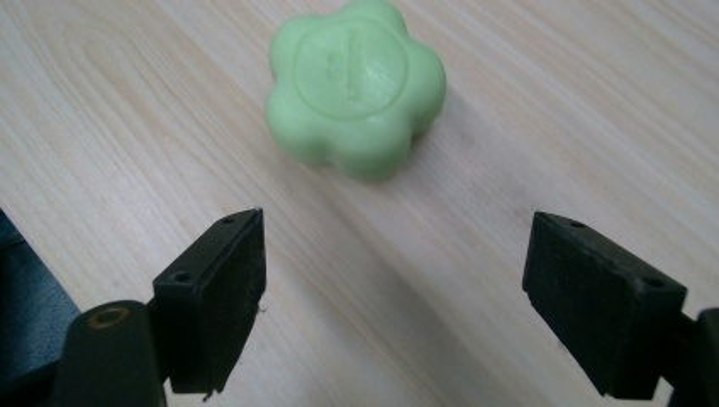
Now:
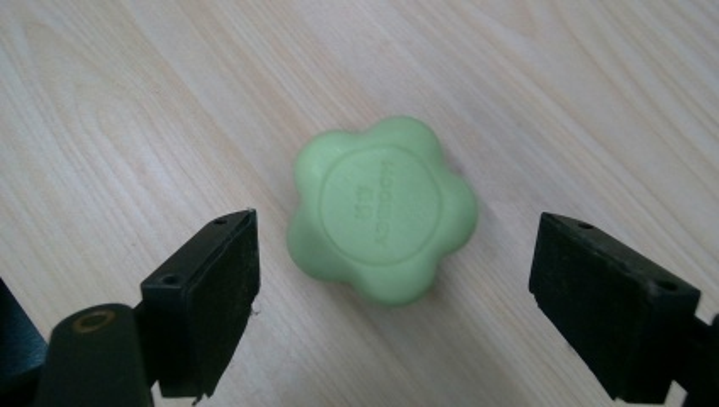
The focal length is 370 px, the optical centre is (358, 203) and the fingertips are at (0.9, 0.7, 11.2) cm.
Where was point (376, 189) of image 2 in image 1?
[345, 54]
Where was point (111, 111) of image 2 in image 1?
[99, 44]
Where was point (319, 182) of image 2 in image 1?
[292, 54]
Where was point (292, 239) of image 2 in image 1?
[271, 116]
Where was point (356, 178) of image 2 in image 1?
[326, 47]
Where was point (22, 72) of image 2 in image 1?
[16, 17]
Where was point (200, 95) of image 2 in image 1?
[183, 23]
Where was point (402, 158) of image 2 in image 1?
[368, 27]
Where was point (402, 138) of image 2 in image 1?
[367, 12]
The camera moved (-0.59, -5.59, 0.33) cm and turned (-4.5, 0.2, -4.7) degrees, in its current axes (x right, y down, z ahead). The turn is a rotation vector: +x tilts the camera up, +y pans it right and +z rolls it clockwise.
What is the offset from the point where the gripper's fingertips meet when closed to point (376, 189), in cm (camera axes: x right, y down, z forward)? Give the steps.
Same point in image 1: (345, 54)
Lens distortion: small
Without the rotation = (345, 54) rotated by (4.5, -0.2, 4.7) degrees = (357, 18)
Disparity in y = 18 − 189 = -171 px
Pixels from centre = 18 − 203 = -185 px
Depth = (focal length × move down − pixels from centre × move ahead) ÷ disparity = (370 × (-5.59) − (-185) × 0.33) ÷ (-171) = (-2068.3 − (-61.05)) ÷ (-171) = -2007.25 ÷ (-171) = 11.7 cm
Right of the camera = (x − centre x) × depth ÷ focal length = (376 − 358) × 11.7 ÷ 370 = 0.6 cm
Down from the camera = (y − centre y) × depth ÷ focal length = (189 − 203) × 11.7 ÷ 370 = -0.4 cm
From the fingertips = (right, down, depth) − fingertips = (0.6, -0.4, 11.7) − (0.9, 0.7, 11.2) = (-0.3, -1.1, 0.5) cm
If I closed now, would that point be between the fingertips? maybe
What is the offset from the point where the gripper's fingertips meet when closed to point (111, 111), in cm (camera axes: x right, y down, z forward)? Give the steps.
Same point in image 1: (99, 44)
Lens distortion: small
Without the rotation = (99, 44) rotated by (4.5, -0.2, 4.7) degrees = (102, -14)
Disparity in y = -14 − 111 = -125 px
Pixels from centre = -14 − 203 = -217 px
Depth = (focal length × move down − pixels from centre × move ahead) ÷ disparity = (370 × (-5.59) − (-217) × 0.33) ÷ (-125) = (-2068.3 − (-71.61)) ÷ (-125) = -1996.69 ÷ (-125) = 16.0 cm
Right of the camera = (x − centre x) × depth ÷ focal length = (111 − 358) × 16.0 ÷ 370 = -10.7 cm
Down from the camera = (y − centre y) × depth ÷ focal length = (111 − 203) × 16.0 ÷ 370 = -4.0 cm
From the fingertips = (right, down, depth) − fingertips = (-10.7, -4.0, 16.0) − (0.9, 0.7, 11.2) = (-11.6, -4.7, 4.8) cm
If I closed now, would that point be between the fingertips? no
